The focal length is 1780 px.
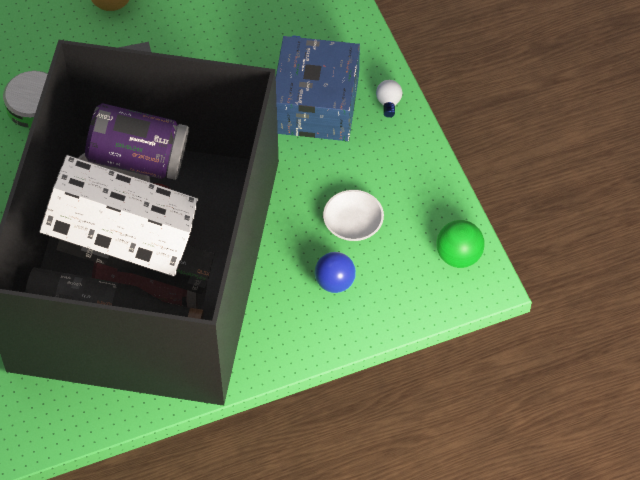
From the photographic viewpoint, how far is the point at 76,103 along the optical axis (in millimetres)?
2540

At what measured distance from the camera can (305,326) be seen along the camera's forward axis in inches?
96.15

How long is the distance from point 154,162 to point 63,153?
21.8 centimetres

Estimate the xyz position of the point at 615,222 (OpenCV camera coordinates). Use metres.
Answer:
(0.570, -0.034, 3.442)

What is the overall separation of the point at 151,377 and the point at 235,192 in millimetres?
341

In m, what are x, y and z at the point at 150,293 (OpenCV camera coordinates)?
(-0.226, 0.071, 2.375)

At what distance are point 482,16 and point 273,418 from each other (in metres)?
1.018

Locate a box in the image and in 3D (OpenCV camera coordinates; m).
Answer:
(316,87), at (-0.005, -0.219, 2.561)

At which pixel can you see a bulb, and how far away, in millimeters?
(389, 96), 2608 millimeters

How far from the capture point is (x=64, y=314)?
7.336 ft

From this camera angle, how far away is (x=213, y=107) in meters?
2.490

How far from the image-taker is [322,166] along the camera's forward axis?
258.2 centimetres

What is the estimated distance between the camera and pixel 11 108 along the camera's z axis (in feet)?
8.517

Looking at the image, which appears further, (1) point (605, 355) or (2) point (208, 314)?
(1) point (605, 355)

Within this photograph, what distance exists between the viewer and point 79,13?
8.965ft

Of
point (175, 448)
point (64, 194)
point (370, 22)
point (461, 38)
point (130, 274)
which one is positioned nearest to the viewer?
point (64, 194)

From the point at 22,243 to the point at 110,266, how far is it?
0.423ft

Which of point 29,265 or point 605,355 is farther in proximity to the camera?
point 605,355

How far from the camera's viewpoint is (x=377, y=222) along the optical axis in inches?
99.11
